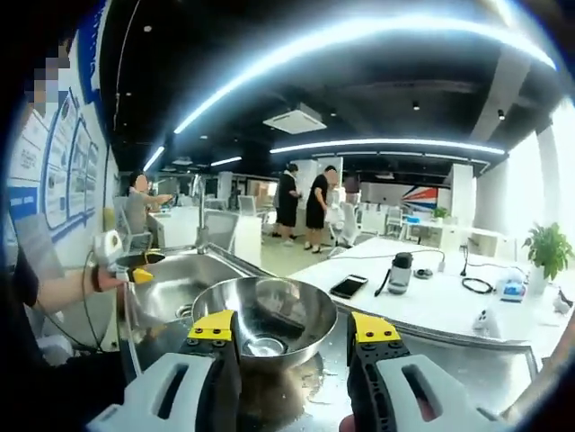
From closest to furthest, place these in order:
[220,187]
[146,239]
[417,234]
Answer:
[146,239], [417,234], [220,187]

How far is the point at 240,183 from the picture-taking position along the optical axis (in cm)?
536.2

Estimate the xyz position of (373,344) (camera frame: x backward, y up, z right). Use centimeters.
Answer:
(-6.4, -5.2, 3.3)

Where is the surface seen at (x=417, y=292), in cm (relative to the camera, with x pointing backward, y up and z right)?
(-52.1, -23.8, 41.0)

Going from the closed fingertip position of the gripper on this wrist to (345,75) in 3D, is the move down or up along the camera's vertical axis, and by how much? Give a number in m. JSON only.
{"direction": "up", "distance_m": 1.943}

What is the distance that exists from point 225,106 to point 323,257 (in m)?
3.223

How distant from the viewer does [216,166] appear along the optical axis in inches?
217.20

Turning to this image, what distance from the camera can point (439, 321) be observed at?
0.340 meters

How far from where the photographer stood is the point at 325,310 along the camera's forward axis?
0.868ft

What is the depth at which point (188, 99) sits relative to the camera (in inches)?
90.28

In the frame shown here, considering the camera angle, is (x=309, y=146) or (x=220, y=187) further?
(x=220, y=187)

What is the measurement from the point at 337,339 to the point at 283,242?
12.356 ft

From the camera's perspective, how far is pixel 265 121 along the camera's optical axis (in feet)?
10.386

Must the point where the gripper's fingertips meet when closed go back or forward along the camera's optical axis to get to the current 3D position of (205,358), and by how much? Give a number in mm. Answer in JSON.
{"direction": "back", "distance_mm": 76}

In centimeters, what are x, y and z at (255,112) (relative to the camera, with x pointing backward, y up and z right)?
(-307.5, 203.6, -76.6)

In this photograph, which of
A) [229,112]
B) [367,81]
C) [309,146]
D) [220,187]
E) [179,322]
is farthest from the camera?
[220,187]

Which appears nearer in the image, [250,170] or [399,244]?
[399,244]

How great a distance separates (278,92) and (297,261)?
2.672 m

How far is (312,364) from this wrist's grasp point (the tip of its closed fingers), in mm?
186

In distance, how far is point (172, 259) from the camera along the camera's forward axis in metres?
0.648

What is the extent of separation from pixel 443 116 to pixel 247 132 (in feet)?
13.344

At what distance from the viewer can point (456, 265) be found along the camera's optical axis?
0.738 meters

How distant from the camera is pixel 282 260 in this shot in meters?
2.965

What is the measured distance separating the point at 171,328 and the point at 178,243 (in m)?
1.572

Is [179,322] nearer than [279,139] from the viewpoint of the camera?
Yes

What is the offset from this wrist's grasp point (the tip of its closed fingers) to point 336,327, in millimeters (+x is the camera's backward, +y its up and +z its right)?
(-194, -147, 65)

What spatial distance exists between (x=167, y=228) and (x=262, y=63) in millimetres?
2065
